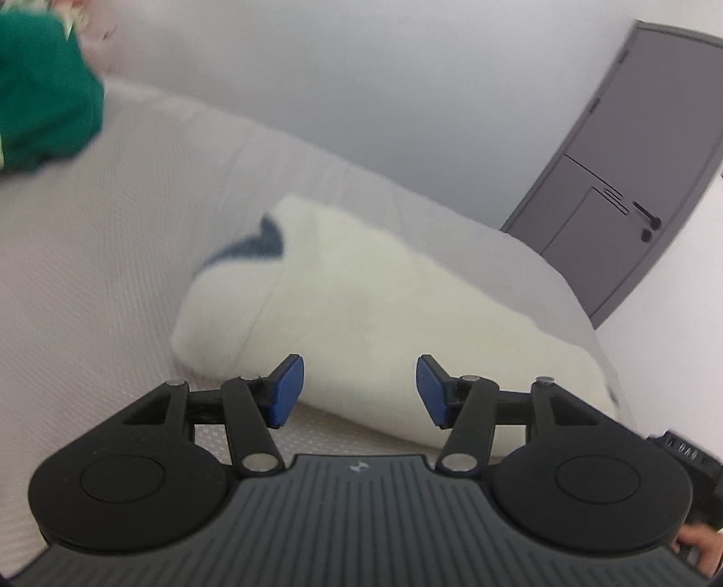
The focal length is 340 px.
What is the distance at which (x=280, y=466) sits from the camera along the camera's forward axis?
6.1 cm

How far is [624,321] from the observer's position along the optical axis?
83.3cm

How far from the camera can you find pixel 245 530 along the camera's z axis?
0.138ft

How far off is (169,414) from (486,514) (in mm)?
80

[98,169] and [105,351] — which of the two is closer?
[105,351]

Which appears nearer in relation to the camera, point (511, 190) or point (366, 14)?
point (366, 14)

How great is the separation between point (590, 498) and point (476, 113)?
1532 millimetres

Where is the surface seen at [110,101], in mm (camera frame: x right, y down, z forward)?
(-530, -394, 489)

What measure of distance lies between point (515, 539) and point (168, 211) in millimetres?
453

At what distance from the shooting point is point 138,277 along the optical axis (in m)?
0.283

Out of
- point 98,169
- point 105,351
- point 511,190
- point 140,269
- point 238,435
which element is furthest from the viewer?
point 511,190

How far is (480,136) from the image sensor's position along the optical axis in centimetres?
132.4

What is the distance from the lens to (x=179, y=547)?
0.036 metres

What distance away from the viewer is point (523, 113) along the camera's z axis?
125.0 centimetres

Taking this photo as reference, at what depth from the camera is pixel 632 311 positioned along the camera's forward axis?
0.816 meters

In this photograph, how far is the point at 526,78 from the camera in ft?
3.791

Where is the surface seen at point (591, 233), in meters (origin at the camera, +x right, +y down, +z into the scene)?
(0.867, -0.195, 1.029)

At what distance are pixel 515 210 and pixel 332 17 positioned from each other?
122.8cm

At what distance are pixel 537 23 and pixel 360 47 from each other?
0.829 metres

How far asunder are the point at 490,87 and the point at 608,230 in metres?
0.778

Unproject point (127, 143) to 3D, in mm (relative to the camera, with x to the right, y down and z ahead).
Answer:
(-388, -238, 428)

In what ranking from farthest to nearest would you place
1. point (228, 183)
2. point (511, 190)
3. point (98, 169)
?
point (511, 190)
point (228, 183)
point (98, 169)

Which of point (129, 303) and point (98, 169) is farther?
point (98, 169)
